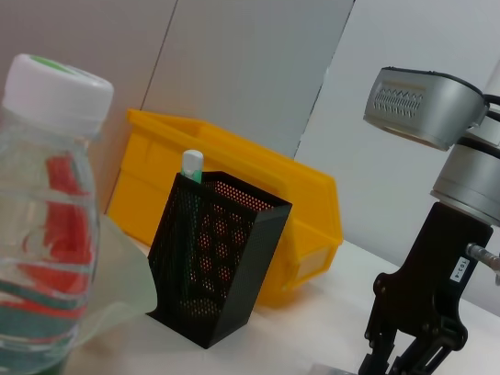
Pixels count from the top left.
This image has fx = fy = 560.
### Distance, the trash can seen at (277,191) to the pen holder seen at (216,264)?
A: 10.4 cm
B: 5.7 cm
A

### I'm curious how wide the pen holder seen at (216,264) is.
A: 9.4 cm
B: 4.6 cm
A

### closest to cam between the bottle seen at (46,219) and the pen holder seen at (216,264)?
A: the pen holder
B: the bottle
B

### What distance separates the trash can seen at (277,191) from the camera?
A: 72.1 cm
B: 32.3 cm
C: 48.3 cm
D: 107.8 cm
C

